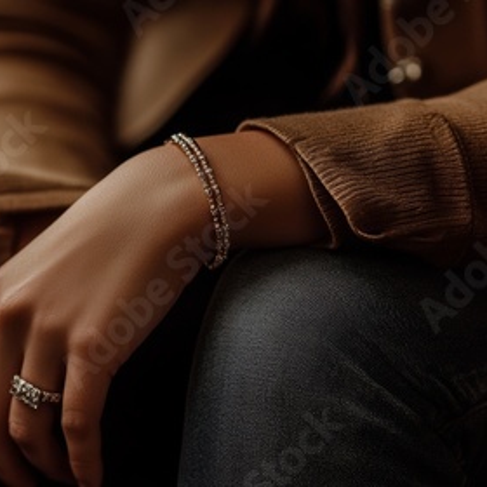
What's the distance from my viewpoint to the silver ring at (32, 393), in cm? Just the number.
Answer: 66.6
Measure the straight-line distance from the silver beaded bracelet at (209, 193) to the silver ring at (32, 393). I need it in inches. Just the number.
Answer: 4.4
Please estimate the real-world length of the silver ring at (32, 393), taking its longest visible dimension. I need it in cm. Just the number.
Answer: 2.0
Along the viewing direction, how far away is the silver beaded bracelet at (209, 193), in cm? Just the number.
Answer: 66.6
